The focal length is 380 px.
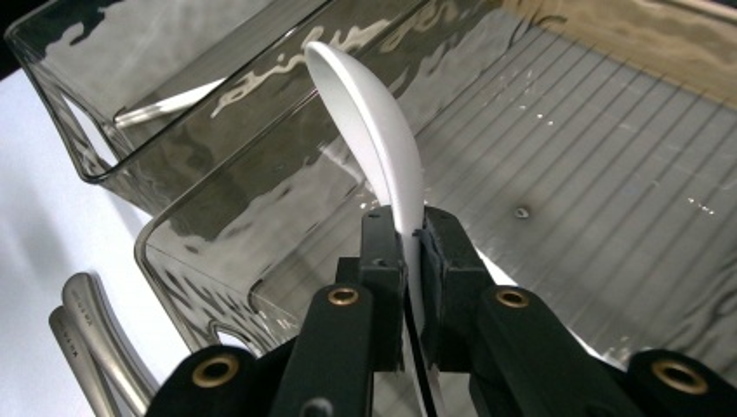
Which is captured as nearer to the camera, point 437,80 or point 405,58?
point 405,58

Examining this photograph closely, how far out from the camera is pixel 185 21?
0.910ft

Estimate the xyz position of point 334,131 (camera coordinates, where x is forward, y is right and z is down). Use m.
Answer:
(0.170, -0.015, -0.035)

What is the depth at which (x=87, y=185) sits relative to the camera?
10.23 inches

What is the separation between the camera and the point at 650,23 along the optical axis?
199mm

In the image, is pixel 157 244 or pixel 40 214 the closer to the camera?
pixel 157 244

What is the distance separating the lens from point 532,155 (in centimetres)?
19.7

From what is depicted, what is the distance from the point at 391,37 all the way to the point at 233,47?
7.20 inches

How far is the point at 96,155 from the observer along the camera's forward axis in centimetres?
16.9

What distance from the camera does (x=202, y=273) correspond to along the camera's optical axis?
6.27 inches

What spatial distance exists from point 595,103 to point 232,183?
0.19 meters

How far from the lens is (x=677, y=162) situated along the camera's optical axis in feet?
0.59

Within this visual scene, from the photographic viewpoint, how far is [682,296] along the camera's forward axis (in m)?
0.15

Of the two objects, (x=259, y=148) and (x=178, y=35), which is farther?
(x=178, y=35)

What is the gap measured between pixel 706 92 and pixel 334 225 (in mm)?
204

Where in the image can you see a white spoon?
(372, 148)

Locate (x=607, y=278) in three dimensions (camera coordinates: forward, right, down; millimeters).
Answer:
(162, 104, 30)

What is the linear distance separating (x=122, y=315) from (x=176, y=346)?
1.64 inches
